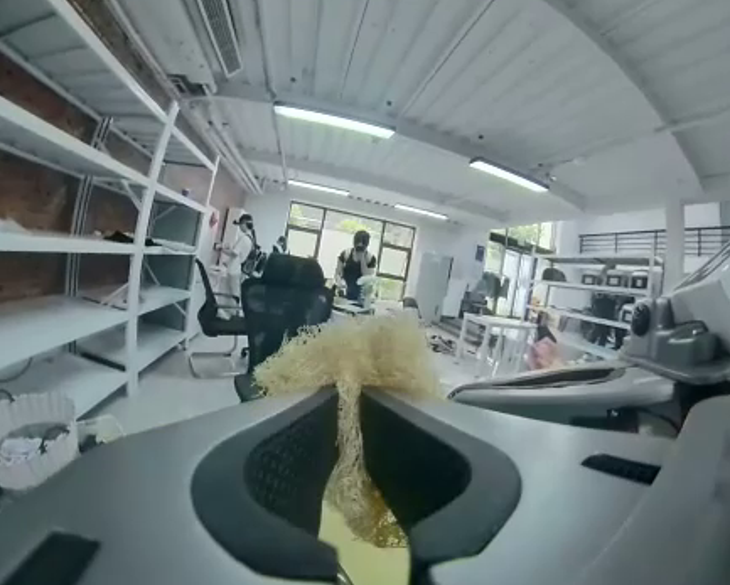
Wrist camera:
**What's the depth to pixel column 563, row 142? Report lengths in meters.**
Approximately 2.18 meters.

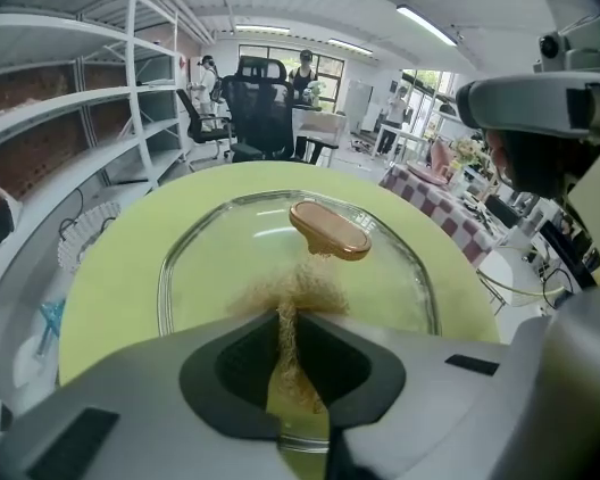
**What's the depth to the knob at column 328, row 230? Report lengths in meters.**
Approximately 0.13 meters.

